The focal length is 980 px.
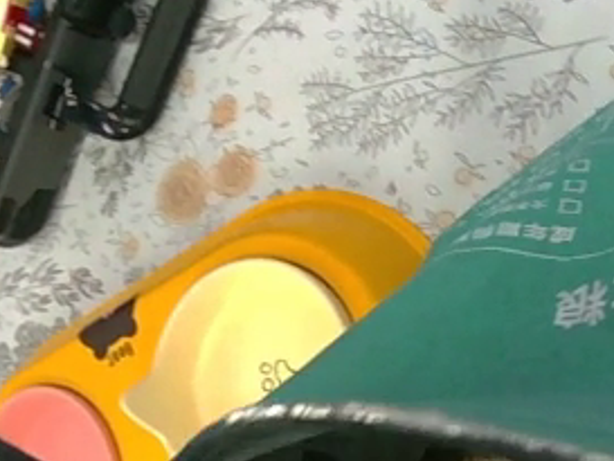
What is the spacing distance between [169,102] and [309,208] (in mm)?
135

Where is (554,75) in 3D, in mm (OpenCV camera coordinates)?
(119, -74, 485)

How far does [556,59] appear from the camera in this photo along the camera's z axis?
0.485m

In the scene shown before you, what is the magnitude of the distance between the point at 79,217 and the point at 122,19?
5.16 inches

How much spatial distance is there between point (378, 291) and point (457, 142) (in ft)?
0.297

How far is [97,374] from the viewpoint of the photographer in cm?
56.2

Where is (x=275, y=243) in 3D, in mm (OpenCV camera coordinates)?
(-17, 8, 508)

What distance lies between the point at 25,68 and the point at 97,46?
4.7 cm

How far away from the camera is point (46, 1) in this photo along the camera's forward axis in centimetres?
62.3

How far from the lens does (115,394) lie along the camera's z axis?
1.810 feet

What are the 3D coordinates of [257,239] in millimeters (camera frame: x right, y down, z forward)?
(-26, 6, 515)

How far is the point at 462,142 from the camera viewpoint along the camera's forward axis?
50.6 cm

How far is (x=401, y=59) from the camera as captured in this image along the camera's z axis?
53.3cm

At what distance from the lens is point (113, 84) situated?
635 mm

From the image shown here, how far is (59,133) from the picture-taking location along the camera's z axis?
0.633 m

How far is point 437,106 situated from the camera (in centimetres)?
51.8

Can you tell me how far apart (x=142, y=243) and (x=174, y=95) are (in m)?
0.094
